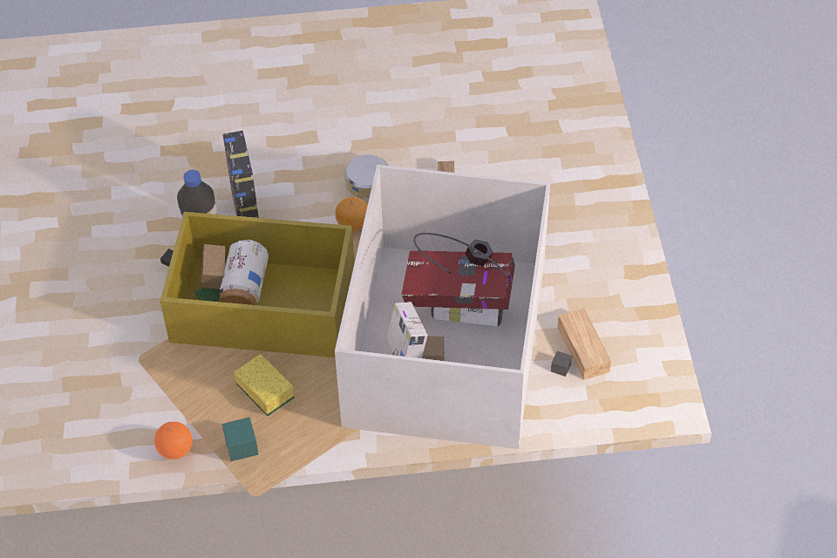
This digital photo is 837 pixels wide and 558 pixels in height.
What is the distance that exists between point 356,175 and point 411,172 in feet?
0.856

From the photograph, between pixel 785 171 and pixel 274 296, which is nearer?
pixel 274 296

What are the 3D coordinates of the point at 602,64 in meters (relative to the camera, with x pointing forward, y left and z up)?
(3.318, -0.367, 0.430)

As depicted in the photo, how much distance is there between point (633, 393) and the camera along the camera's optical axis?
2.828 m

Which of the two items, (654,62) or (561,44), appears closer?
(561,44)

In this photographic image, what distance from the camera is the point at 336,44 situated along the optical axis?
3362mm

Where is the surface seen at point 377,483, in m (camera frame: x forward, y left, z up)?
(3.589, 0.090, -0.442)

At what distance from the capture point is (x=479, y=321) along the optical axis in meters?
2.885

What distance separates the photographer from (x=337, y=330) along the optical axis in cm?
284.3

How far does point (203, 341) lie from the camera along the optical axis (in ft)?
9.488

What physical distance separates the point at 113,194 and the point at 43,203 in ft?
0.433

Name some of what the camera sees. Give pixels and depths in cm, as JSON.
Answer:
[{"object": "box", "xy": [241, 174], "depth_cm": 292.6}, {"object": "jar", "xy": [244, 273], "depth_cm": 286.6}]

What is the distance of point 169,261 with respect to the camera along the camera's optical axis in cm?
300.2

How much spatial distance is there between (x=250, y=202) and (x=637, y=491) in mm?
1134

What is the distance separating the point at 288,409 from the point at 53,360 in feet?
1.401

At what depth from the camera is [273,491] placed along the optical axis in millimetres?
3580

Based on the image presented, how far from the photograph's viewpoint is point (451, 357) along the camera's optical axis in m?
2.876

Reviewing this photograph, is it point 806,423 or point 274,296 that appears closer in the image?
point 274,296
